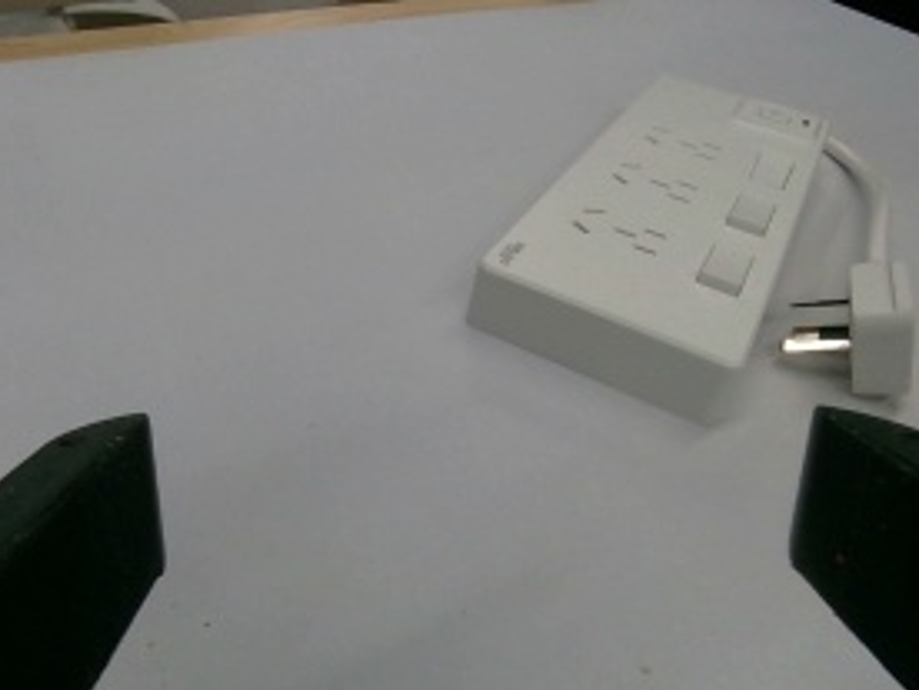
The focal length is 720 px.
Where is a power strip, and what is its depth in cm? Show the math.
Position in the image: (627, 275)
Opposite edges: (544, 193), (777, 275)
Size in pixels = √((777 - 544)² + (275 - 193)²) = 247 px
Actual size ≈ 8.3 cm
Distance = focal length × actual size / size in pixels = 720 × 8.3 / 247 = 24.2 cm
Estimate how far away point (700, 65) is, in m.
0.448
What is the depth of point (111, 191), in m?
0.283
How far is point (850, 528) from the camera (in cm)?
8.2
